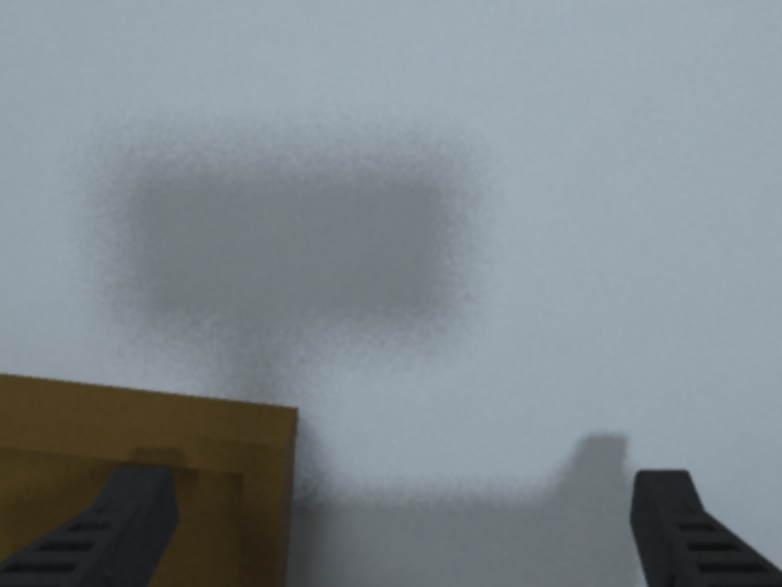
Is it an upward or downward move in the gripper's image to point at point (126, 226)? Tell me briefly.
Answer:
That's a move up.
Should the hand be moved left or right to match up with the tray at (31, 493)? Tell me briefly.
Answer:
Left, that's it.
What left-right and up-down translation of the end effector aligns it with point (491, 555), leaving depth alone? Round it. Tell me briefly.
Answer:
The move is 2 cm right and 4 cm down.
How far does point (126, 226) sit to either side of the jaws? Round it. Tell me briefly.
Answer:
Just about 5 cm left.
